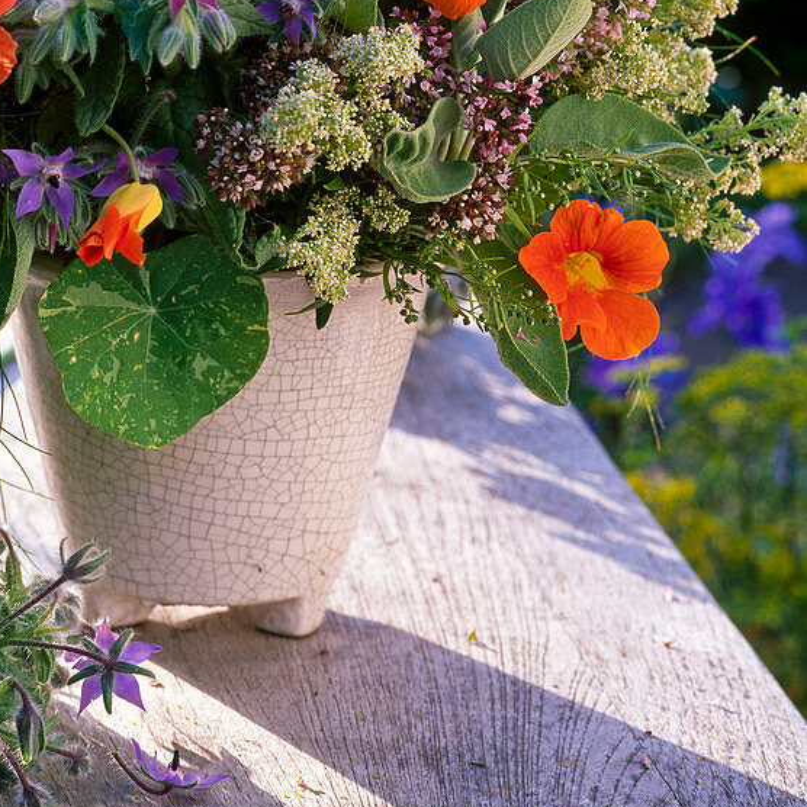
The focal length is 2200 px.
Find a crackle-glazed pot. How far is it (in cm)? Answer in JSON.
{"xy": [230, 466], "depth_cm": 78.4}
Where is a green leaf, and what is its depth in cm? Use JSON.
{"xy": [156, 337], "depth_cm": 74.3}
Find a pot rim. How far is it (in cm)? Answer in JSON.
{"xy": [272, 276], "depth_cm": 74.8}
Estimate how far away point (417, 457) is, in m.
1.01
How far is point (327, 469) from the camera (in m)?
0.80
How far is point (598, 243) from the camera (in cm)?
72.5
